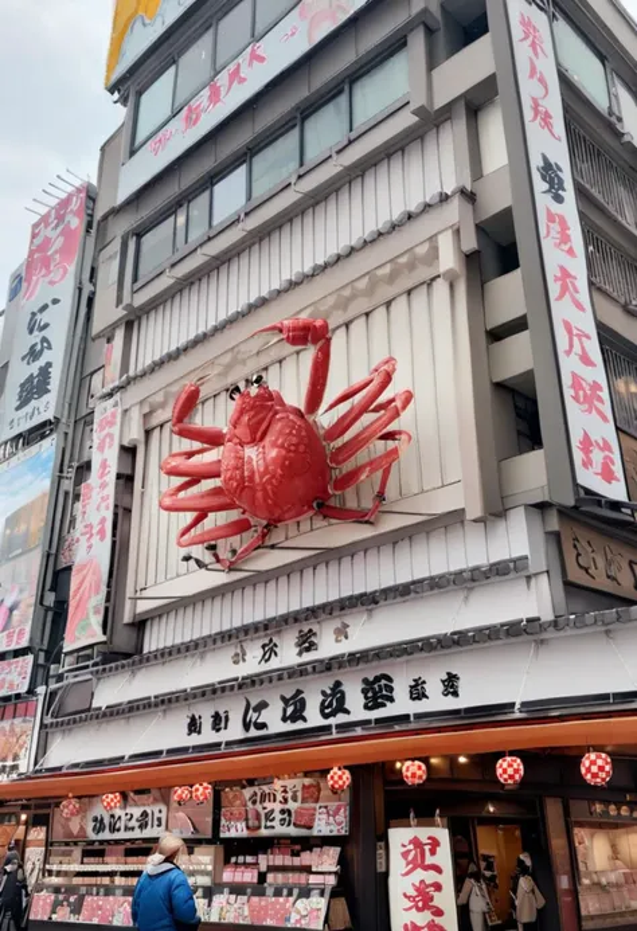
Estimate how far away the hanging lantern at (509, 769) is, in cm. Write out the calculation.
Edge pixels: (509, 755), (509, 788)
True size ≈ 34.4 cm
Apparent size = 788 - 755 = 33 px
Focal length ≈ 820 px
Distance = focal length * true size / apparent size = 820 * 34.4 / 33 = 854.8 cm
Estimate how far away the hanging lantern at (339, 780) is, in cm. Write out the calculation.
Edge pixels: (338, 766), (338, 794)
True size ≈ 34.4 cm
Apparent size = 794 - 766 = 28 px
Distance = focal length * true size / apparent size = 820 * 34.4 / 28 = 1007.4 cm
